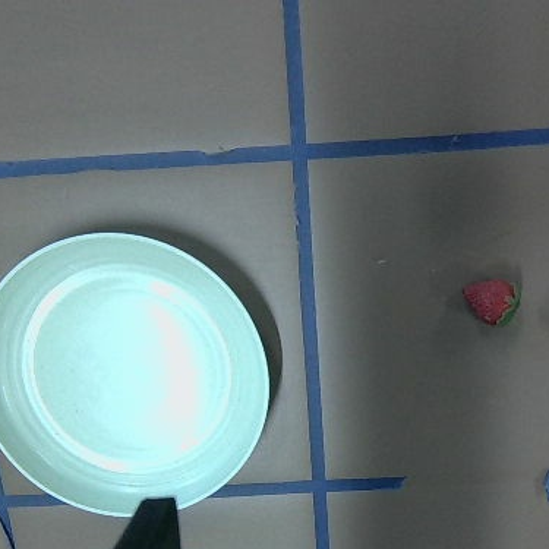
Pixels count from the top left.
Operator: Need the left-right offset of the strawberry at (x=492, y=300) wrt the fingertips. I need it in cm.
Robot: My estimate is 8.3 cm to the right.
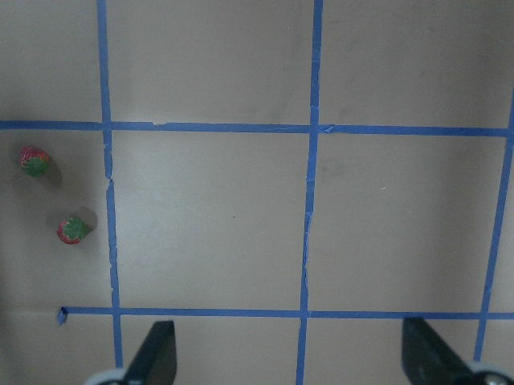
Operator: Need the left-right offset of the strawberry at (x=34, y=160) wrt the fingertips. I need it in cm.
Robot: My estimate is 26.7 cm to the left.
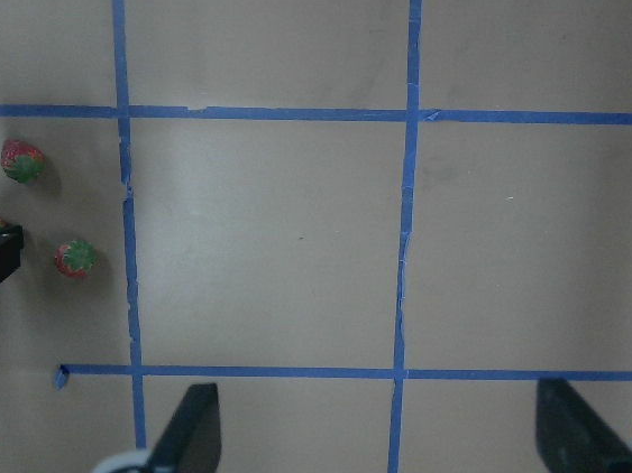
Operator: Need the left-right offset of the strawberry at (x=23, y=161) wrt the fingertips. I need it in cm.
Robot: My estimate is 26.8 cm to the left.
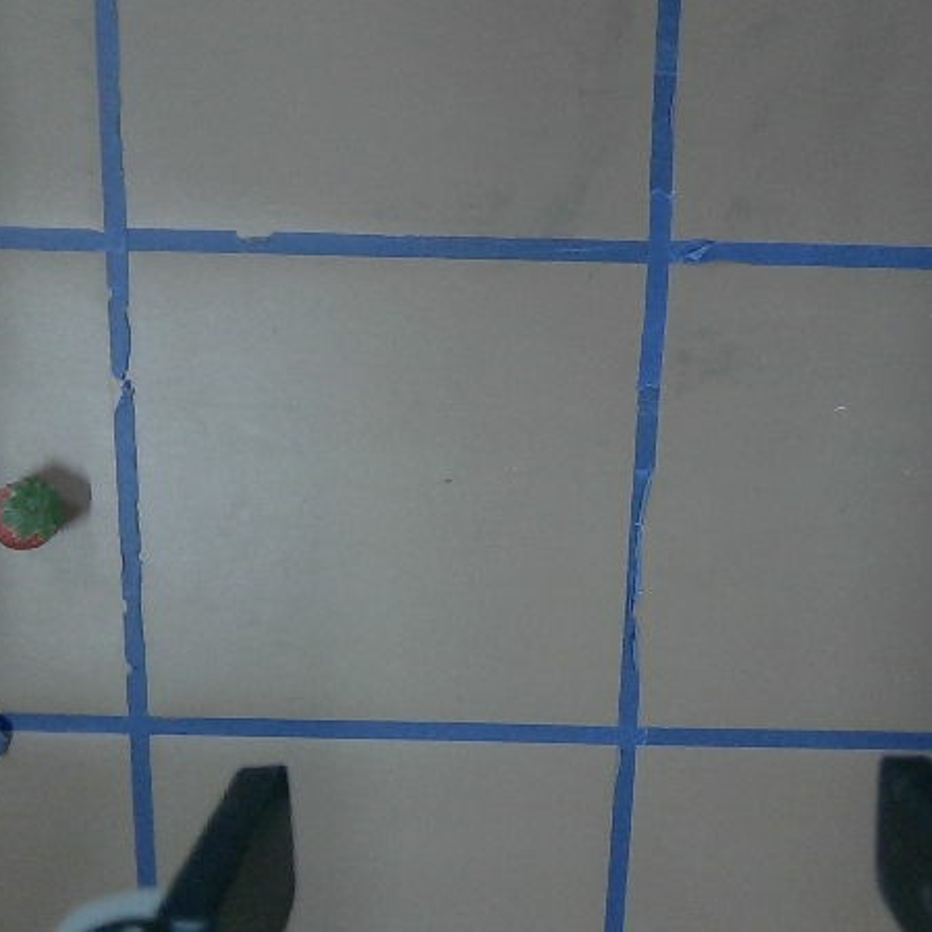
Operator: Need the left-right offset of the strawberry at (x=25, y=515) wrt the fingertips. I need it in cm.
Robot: My estimate is 22.8 cm to the left.
